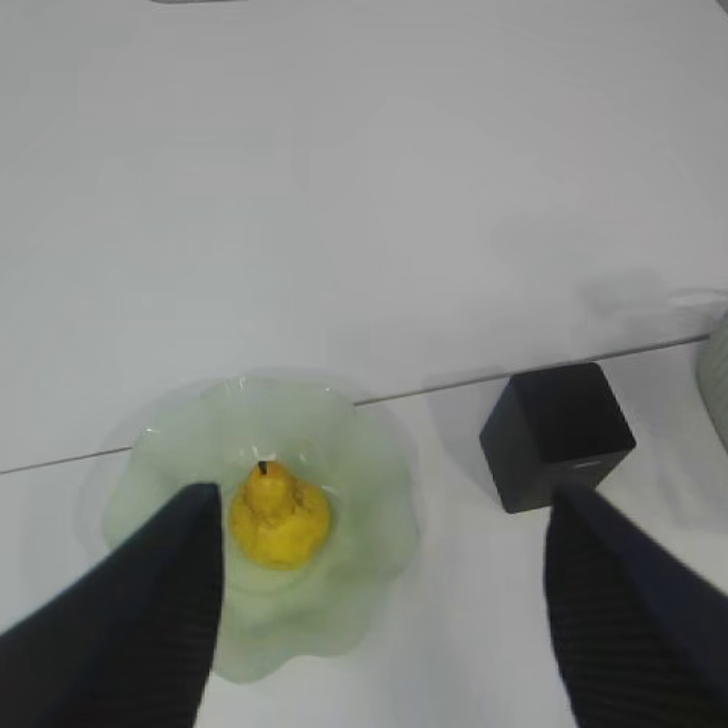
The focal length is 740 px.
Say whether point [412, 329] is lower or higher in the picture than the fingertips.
Higher
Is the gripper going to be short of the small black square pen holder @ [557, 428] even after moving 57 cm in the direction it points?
No
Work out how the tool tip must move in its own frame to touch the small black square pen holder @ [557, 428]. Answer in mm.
130 mm right, 182 mm down, 380 mm forward
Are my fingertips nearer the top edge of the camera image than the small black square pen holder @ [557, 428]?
No
